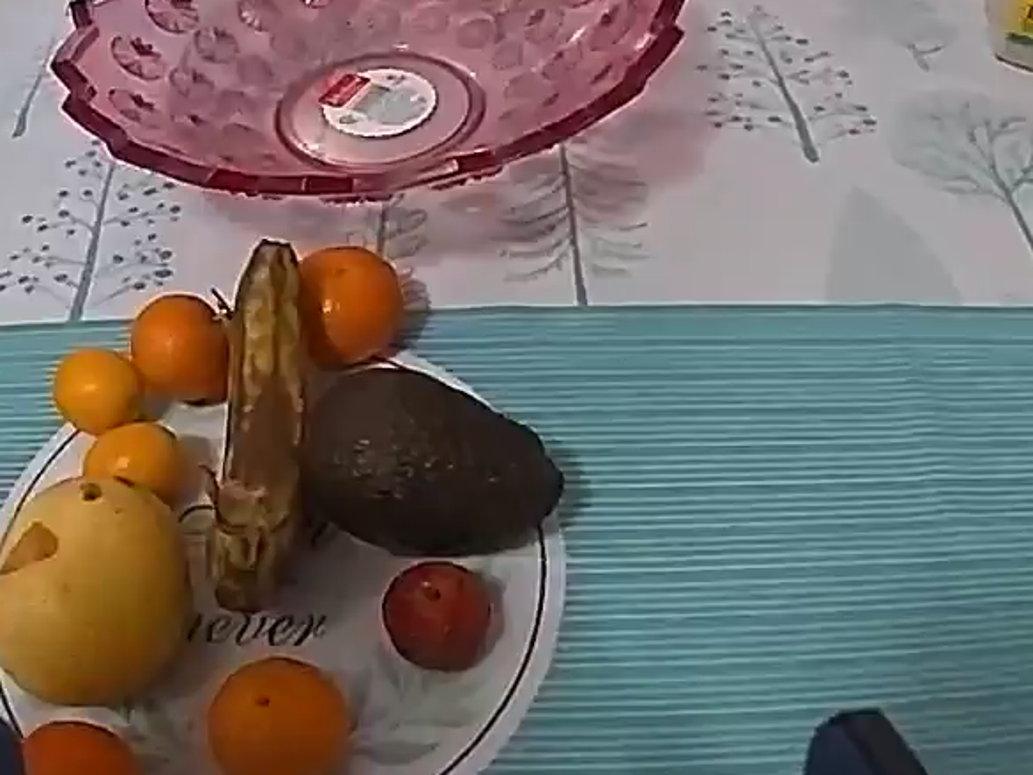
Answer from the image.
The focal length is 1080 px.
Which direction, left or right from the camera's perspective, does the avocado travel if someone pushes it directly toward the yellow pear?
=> Left.
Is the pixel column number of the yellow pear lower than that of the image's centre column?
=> Yes.
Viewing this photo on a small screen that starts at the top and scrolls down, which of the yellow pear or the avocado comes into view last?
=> The yellow pear.
